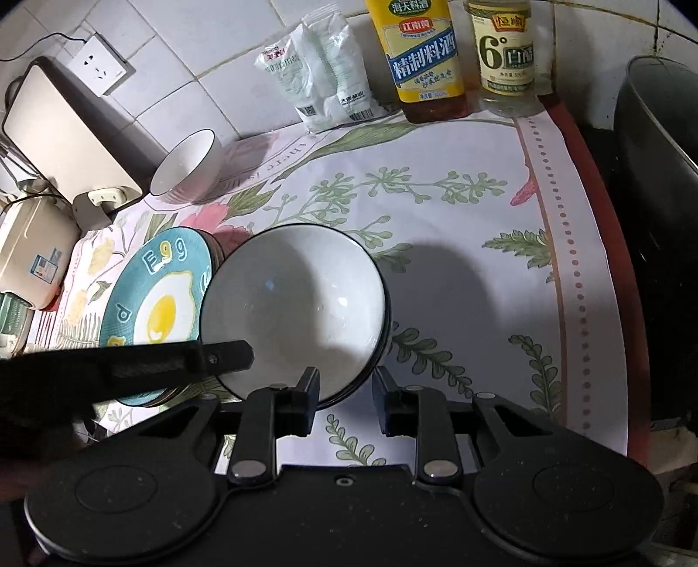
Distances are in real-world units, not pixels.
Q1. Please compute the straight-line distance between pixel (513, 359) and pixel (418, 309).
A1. around 83 millimeters

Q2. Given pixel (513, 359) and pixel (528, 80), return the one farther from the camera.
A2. pixel (528, 80)

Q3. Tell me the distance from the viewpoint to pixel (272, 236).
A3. around 180 millimeters

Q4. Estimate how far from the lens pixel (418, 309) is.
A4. around 246 millimeters

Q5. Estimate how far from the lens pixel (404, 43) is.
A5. around 235 millimeters

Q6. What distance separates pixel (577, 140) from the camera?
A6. around 249 millimeters

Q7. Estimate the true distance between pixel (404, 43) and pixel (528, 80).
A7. around 136 millimeters

